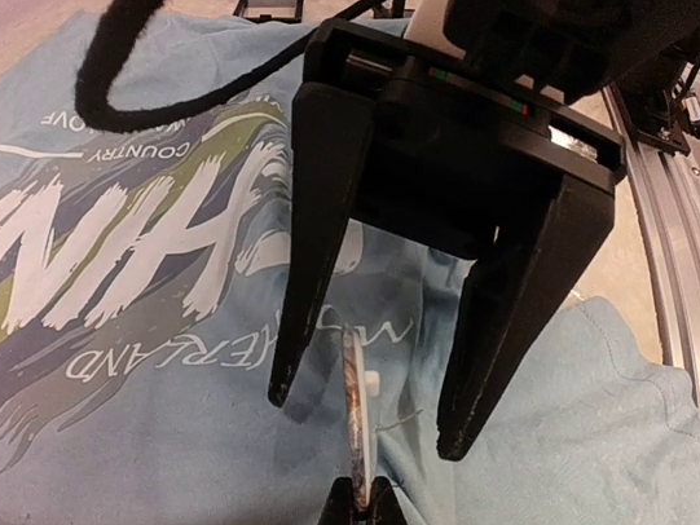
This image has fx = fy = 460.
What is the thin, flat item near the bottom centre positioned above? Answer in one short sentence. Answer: It is above the blue printed fabric.
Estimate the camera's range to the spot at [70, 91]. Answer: around 31.3 cm
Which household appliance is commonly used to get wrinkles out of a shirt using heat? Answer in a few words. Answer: A clothes iron
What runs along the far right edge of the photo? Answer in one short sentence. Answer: It is a silver metal rail.
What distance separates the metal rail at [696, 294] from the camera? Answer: around 24.0 cm
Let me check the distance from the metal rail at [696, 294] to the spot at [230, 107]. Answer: around 34.0 cm
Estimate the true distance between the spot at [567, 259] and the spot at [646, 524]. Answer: around 15.2 cm
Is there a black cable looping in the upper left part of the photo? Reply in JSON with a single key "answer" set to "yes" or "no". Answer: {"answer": "yes"}
